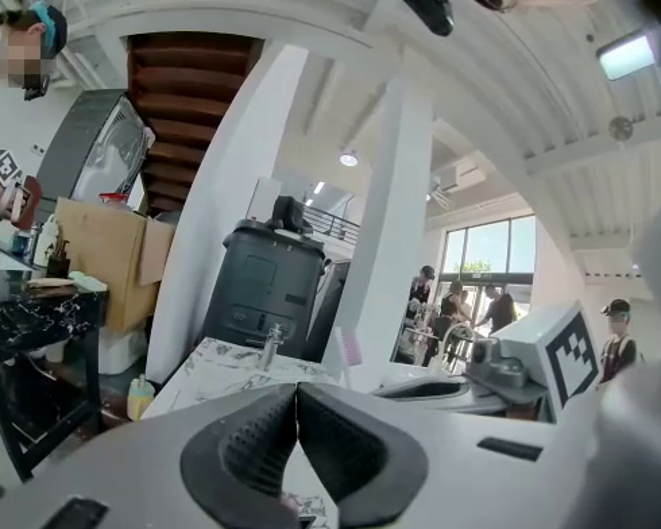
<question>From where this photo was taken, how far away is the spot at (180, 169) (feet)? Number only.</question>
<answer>6.2</answer>
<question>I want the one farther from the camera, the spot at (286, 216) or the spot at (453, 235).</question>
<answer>spot at (453, 235)</answer>
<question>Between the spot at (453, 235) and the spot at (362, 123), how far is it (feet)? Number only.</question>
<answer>16.2</answer>
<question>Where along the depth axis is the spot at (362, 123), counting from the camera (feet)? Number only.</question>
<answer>15.2</answer>
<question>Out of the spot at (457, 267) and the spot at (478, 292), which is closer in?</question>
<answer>spot at (478, 292)</answer>
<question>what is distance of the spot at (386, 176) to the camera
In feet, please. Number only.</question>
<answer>3.1</answer>
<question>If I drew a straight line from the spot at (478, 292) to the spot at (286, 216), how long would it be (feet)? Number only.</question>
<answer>21.4</answer>
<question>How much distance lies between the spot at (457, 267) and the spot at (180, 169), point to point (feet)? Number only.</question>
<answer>25.1</answer>
